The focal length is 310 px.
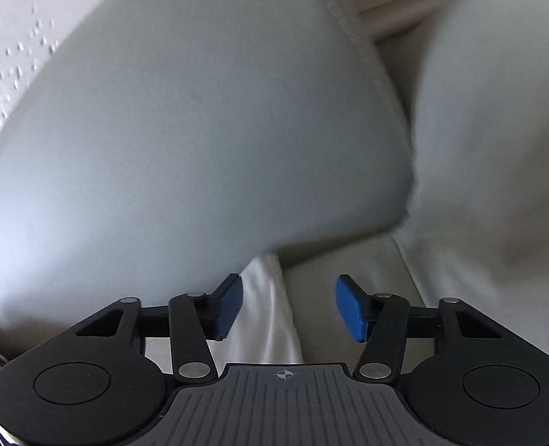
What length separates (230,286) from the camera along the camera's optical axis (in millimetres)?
105

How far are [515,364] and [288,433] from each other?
54mm

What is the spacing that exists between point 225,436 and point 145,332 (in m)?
0.048

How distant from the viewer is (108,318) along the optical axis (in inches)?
2.94

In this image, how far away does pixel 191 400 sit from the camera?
5.0 centimetres

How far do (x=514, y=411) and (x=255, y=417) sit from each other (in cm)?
5.2

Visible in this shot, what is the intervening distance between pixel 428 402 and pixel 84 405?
6.9cm

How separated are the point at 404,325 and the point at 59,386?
87 millimetres

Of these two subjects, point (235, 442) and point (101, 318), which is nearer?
point (235, 442)

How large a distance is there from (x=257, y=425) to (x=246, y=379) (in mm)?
13

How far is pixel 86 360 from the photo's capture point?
5.7cm

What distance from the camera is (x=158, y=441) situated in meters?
0.040

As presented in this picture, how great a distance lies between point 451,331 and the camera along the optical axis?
6.6 centimetres

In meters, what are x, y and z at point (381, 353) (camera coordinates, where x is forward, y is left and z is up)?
(0.064, -0.025, -0.031)

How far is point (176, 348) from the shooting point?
6.6 cm

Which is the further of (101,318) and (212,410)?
(101,318)

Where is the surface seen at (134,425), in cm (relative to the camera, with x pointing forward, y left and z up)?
(4.3, 2.6, -3.7)

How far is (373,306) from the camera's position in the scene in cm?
8.9

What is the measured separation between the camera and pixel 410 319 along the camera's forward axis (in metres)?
0.079

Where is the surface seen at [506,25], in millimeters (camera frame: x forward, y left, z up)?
(103, -128, 110)
